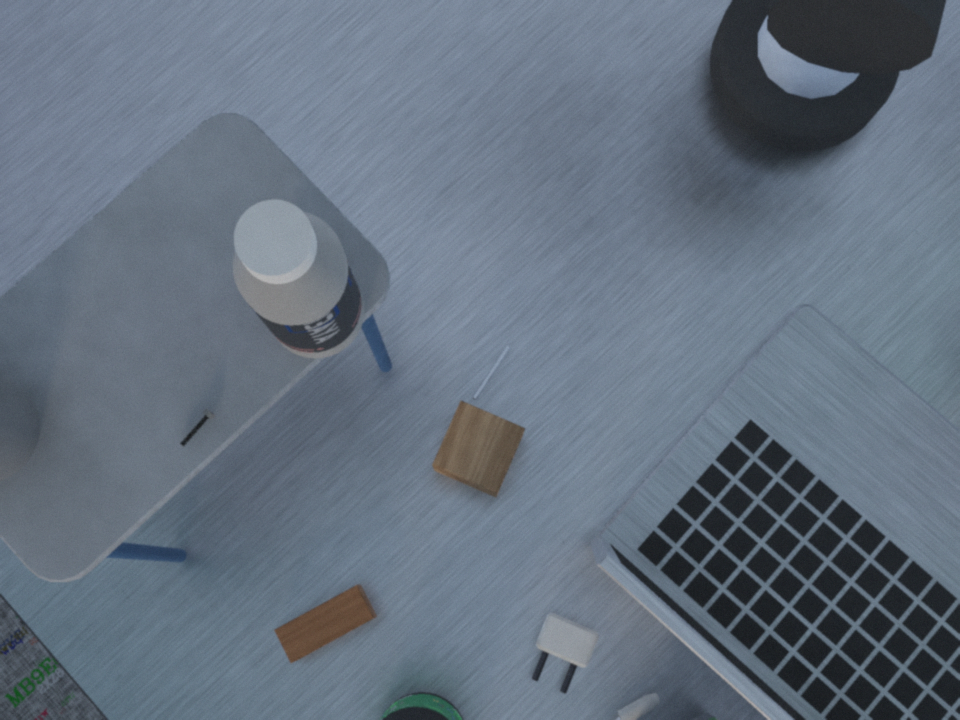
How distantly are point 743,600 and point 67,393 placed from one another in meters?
0.424

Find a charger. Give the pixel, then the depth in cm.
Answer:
(565, 645), 75.8 cm

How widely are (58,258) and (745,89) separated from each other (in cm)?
44.8

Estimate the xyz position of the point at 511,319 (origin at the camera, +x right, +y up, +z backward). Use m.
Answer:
(0.021, 0.027, -0.809)

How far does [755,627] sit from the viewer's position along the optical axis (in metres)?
0.762

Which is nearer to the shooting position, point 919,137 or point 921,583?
point 921,583

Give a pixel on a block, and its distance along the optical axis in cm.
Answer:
(325, 623), 74.8 cm

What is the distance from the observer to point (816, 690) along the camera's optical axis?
756 mm

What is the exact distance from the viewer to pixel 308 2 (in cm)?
84.9

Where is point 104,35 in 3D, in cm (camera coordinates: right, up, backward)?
(-25.8, 22.3, -84.4)

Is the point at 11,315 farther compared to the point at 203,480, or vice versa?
the point at 203,480

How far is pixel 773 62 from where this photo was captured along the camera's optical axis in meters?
0.785

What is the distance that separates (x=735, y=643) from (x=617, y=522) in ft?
0.339

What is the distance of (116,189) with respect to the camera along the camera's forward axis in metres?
0.824

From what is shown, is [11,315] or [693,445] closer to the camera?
[11,315]

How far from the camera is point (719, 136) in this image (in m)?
0.832

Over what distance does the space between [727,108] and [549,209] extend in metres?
0.138

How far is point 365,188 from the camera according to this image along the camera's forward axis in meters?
0.825

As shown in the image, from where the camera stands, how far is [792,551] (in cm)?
77.1
